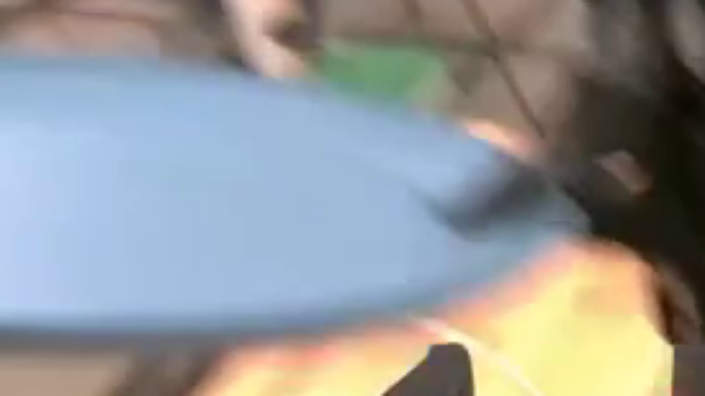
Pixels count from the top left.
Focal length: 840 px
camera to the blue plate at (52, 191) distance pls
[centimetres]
25
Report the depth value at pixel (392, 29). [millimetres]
3329
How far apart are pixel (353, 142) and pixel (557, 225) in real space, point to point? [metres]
0.09
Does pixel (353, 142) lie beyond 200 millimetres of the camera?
Yep.
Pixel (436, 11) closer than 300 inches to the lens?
Yep.
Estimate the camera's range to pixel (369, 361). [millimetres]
733
